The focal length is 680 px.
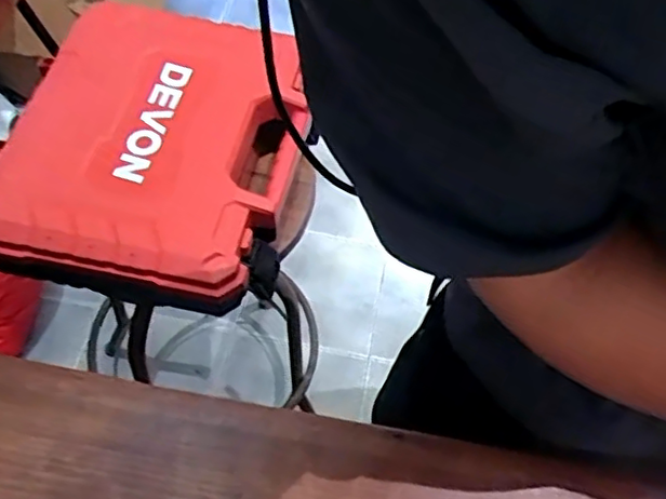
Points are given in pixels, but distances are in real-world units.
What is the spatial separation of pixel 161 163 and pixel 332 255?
2.953 ft

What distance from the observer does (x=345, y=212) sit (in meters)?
1.70

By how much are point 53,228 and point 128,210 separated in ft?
0.24

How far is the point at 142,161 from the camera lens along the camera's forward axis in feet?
2.38

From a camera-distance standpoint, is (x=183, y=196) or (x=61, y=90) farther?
(x=61, y=90)

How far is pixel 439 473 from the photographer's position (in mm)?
378

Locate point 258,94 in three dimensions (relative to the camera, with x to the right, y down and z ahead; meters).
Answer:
(-0.085, -0.179, 0.803)

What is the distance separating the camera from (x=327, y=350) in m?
1.48

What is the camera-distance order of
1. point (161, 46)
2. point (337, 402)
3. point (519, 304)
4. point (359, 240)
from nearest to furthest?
point (519, 304), point (161, 46), point (337, 402), point (359, 240)

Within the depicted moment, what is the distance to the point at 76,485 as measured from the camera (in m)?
0.35

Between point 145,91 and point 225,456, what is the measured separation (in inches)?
22.65

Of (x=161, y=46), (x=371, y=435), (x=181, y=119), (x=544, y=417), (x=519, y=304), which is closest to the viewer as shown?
(x=519, y=304)

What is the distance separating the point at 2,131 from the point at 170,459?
5.877 ft

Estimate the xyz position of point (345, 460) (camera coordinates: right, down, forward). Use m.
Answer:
(0.007, 0.118, 0.377)

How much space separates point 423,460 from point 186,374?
1.16 metres

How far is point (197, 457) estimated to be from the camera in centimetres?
36.7

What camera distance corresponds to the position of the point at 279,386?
1.51m

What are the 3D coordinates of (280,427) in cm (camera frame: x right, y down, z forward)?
(-3.0, 10.1, 38.4)

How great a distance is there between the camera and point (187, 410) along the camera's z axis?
38.2 centimetres

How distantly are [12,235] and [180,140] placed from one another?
19.2 cm

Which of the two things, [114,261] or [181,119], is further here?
[181,119]

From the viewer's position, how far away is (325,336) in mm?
1488

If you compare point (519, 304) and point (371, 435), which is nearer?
point (519, 304)
